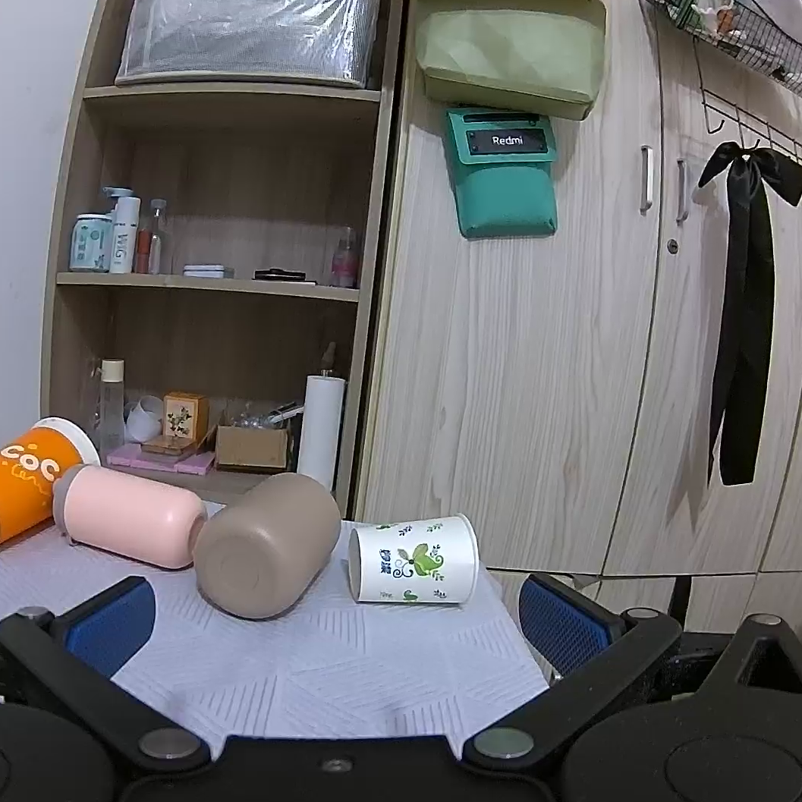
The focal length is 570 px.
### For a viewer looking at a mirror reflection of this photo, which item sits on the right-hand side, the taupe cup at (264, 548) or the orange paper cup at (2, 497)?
the orange paper cup

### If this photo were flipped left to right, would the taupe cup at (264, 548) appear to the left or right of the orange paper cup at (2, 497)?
left

